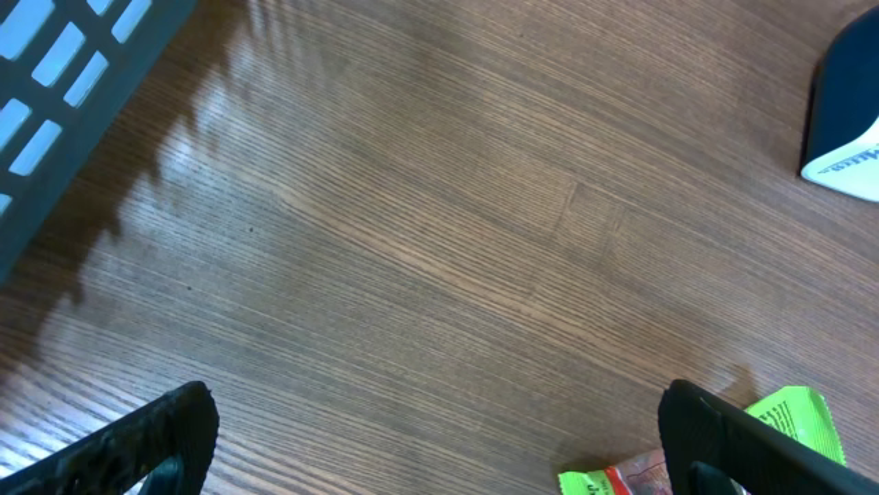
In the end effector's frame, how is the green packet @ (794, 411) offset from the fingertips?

Right by 23.0 centimetres / down by 15.0 centimetres / forward by 14.2 centimetres.

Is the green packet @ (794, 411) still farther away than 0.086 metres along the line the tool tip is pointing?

Yep.

